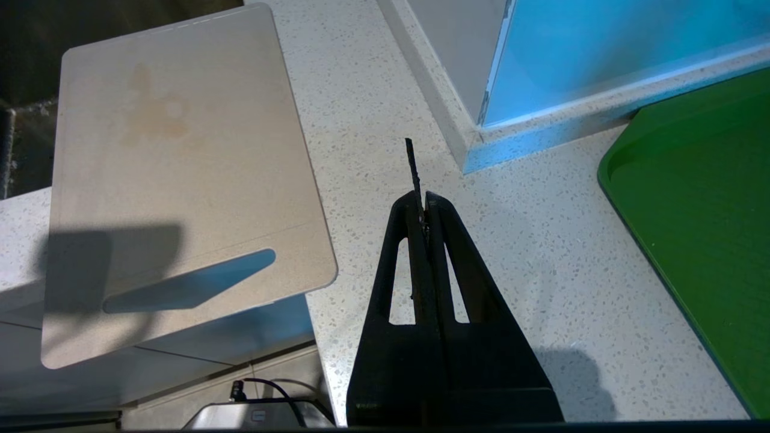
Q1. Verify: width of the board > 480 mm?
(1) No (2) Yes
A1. (1) No

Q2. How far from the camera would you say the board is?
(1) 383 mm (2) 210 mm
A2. (1) 383 mm

